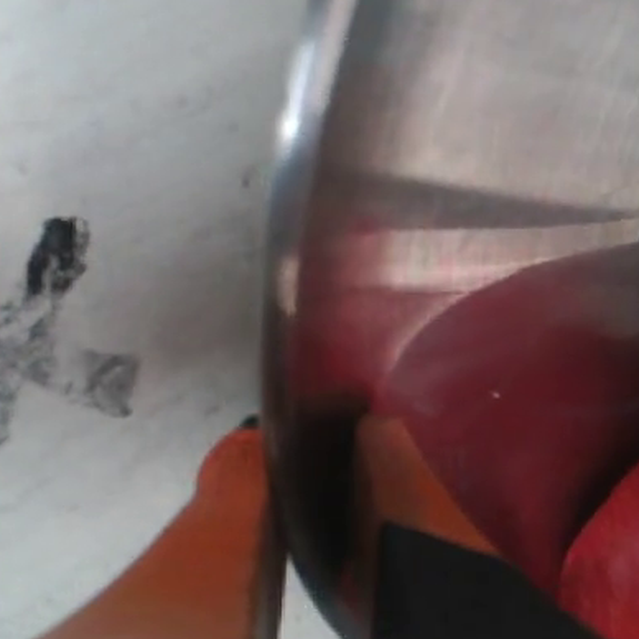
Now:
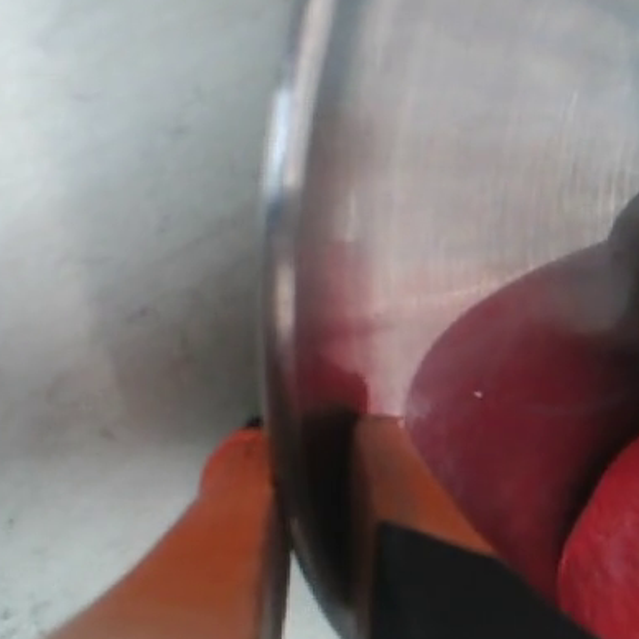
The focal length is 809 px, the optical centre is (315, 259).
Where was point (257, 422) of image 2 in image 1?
on the gripper
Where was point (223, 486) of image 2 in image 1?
on the gripper
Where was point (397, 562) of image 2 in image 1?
on the gripper
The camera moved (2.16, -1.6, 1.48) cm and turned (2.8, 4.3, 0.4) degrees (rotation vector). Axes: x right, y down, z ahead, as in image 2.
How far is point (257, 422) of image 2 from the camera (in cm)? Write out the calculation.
Same point in image 1: it moves with the camera, so can't triangulate
Depth ≈ 11.3 cm
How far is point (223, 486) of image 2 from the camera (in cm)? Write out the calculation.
Same point in image 1: it moves with the camera, so can't triangulate
Depth ≈ 9.3 cm
